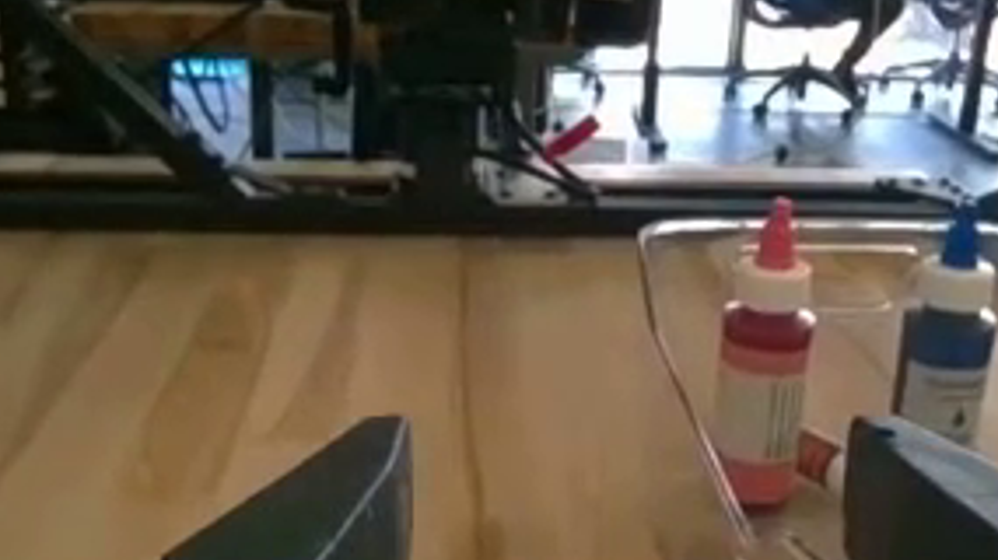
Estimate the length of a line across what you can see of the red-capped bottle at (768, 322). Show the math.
Actual size ≈ 12.1 cm
Endpoints: (750, 509), (781, 199)
Size in the image = √((781 - 750)² + (509 - 199)²) = 312 px
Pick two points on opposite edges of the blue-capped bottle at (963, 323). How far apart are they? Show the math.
Actual size ≈ 3.2 cm
Endpoints: (908, 315), (995, 328)
Size in the image = √((995 - 908)² + (328 - 315)²) = 88 px
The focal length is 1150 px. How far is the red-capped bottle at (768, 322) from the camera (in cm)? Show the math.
Distance from the camera = focal length · actual size / size in the image = 1150 · 12.1 / 312 = 44.6 cm
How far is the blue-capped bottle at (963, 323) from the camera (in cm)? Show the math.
Distance from the camera = focal length · actual size / size in the image = 1150 · 3.2 / 88 = 41.8 cm
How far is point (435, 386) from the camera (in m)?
0.55
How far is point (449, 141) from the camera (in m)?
0.76
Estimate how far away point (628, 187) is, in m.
0.83
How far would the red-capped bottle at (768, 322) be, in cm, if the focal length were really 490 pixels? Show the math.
Distance from the camera = focal length · actual size / size in the image = 490 · 12.1 / 312 = 19.0 cm
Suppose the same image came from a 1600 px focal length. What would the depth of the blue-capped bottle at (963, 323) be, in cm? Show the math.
Distance from the camera = focal length · actual size / size in the image = 1600 · 3.2 / 88 = 58.2 cm
